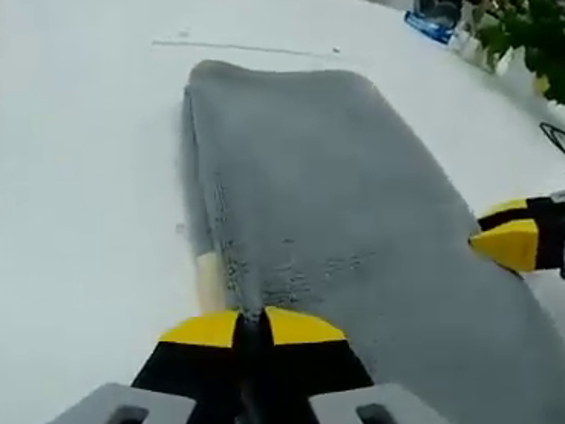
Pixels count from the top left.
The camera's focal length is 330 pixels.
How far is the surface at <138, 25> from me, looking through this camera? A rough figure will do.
~0.33 m
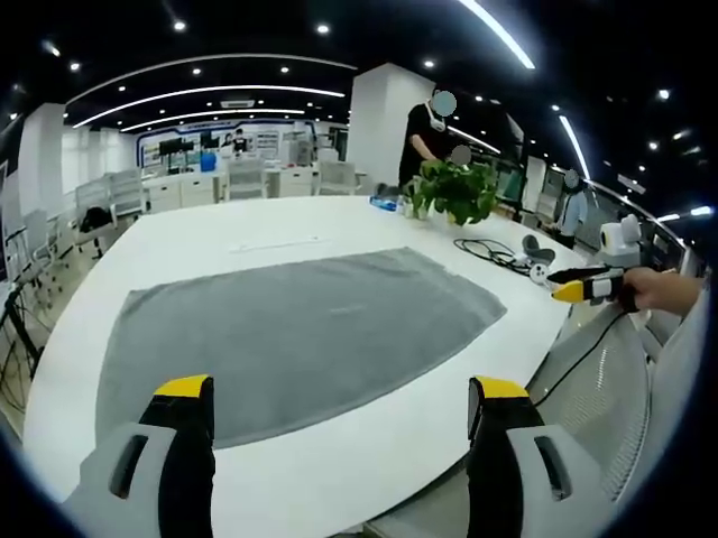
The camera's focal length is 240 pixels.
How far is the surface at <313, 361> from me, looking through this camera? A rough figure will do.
~0.28 m
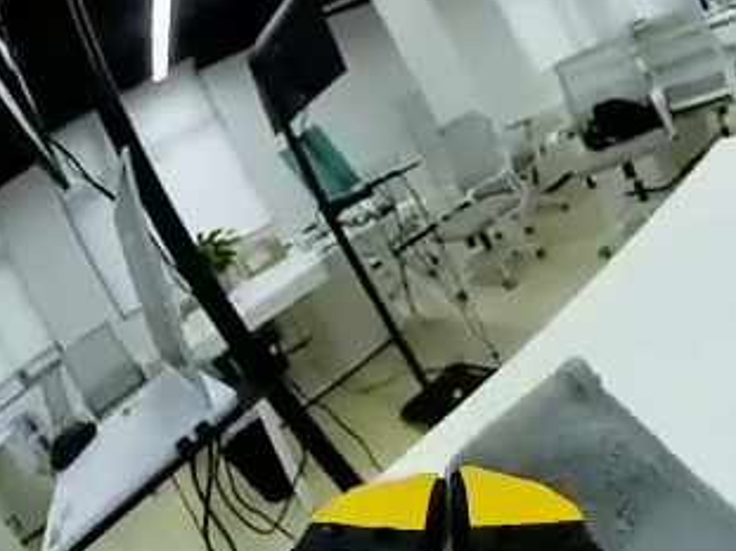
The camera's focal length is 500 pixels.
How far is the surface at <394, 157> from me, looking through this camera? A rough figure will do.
~4.66 m
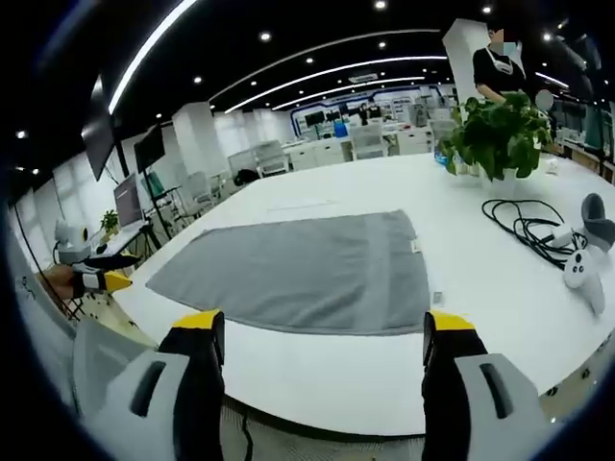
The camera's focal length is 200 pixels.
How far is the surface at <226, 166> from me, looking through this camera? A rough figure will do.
~4.38 m
